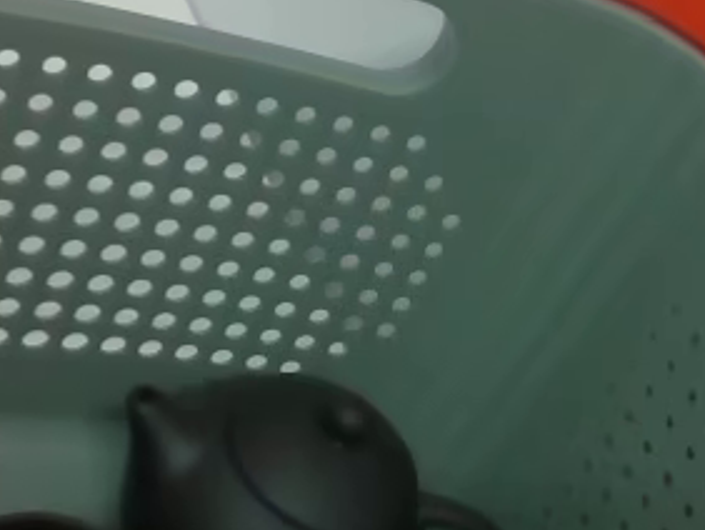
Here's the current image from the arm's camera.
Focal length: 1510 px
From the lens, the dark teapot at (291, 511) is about 35.6 cm away.
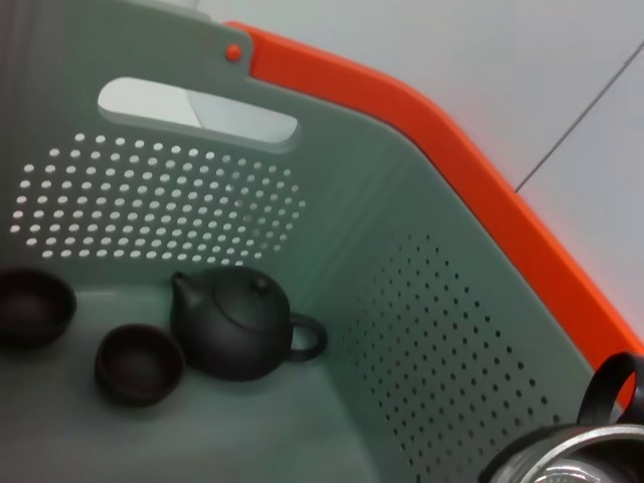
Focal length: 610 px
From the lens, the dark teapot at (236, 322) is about 35.5 cm away.
